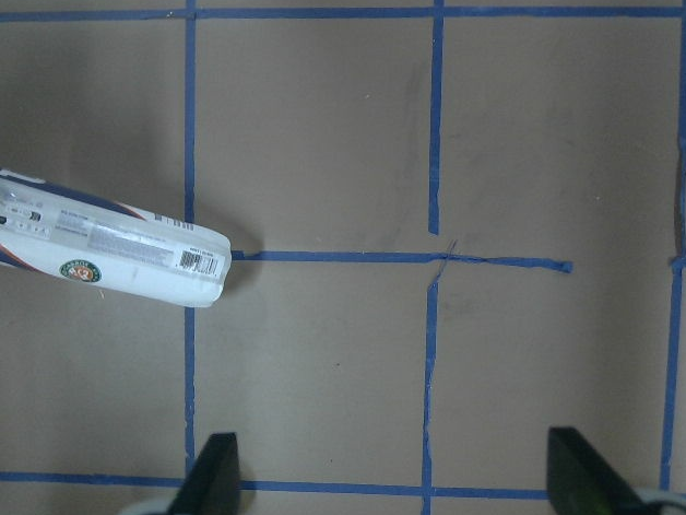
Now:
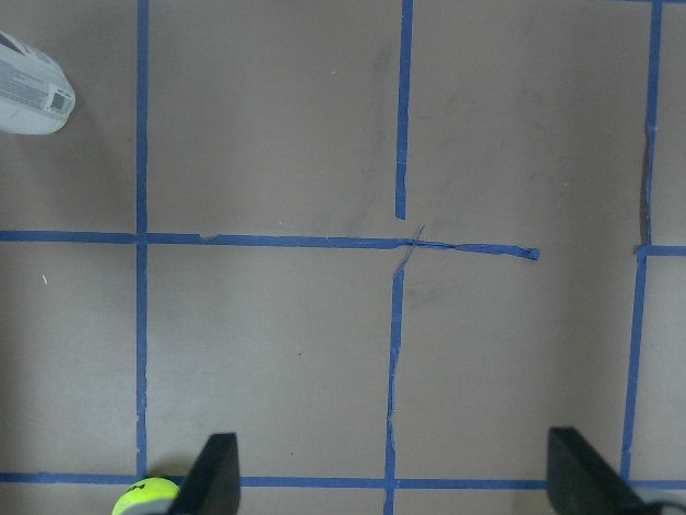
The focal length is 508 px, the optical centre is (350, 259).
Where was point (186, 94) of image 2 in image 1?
[230, 120]
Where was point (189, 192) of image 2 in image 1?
[233, 212]
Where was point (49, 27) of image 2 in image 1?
[106, 62]
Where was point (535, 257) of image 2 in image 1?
[569, 270]
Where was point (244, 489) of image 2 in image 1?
[285, 494]
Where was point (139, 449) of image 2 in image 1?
[187, 454]
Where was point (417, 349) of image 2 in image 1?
[452, 360]
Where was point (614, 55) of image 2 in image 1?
[644, 70]
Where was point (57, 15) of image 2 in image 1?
[113, 51]
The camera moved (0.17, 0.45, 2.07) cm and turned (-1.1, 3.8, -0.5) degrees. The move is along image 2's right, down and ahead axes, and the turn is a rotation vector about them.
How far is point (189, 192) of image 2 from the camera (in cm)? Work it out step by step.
In image 1: (233, 212)
Lens distortion: small
Without the rotation = (233, 212) rotated by (1.1, -3.8, 0.5) degrees = (197, 200)
Disparity in x = 197 - 189 = 8 px, too small to triangulate
Depth by eye ~ 47.7 cm
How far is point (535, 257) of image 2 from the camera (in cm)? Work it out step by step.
In image 1: (569, 270)
Lens distortion: small
Without the rotation = (569, 270) rotated by (1.1, -3.8, 0.5) degrees = (530, 262)
Disparity in x = 530 - 535 = -5 px, too small to triangulate
Depth by eye ~ 49.1 cm
